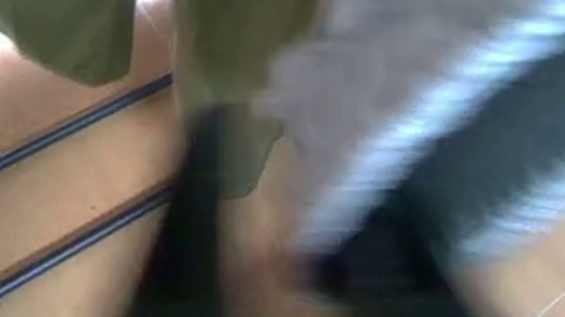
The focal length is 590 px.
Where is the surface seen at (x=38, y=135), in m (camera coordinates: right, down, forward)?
(-0.342, -0.032, 0.788)

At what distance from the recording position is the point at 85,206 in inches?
30.22

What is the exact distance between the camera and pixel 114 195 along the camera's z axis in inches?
30.78

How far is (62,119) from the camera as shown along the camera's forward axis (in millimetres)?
803

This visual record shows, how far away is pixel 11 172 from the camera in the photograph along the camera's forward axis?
760 mm

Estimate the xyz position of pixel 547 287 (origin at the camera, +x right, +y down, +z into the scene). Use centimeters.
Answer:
(38.4, 18.8, 89.2)

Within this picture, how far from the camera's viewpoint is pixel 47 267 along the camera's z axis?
0.725m

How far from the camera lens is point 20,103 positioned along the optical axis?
2.623ft

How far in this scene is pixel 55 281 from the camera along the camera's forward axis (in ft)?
2.368

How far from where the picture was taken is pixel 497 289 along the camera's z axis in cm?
87.1

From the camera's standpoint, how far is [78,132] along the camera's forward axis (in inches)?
31.58
